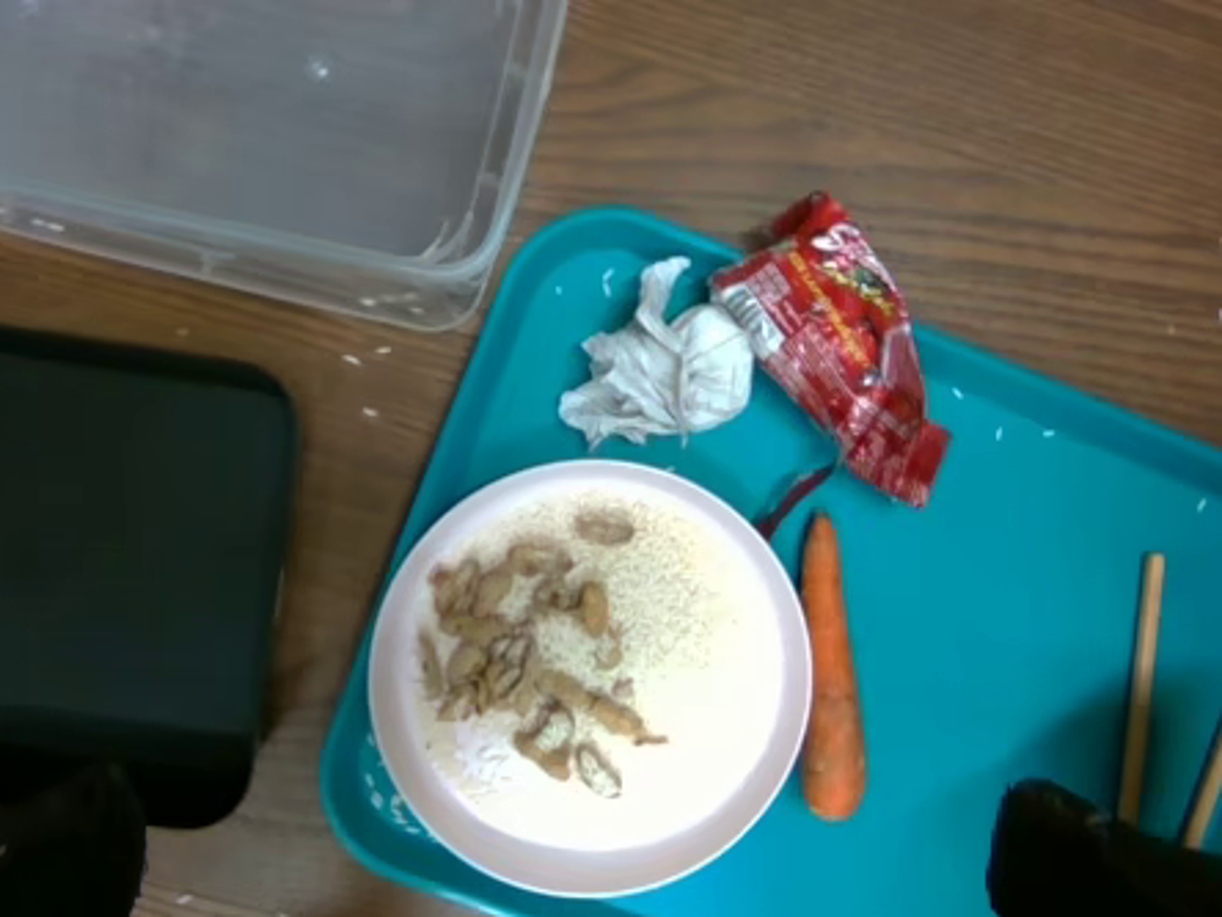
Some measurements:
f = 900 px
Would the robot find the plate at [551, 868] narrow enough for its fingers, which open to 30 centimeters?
Yes.
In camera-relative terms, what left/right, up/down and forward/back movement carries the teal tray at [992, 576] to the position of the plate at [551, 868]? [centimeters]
Left by 19.8 centimeters, then down by 12.5 centimeters, then back by 1.6 centimeters.
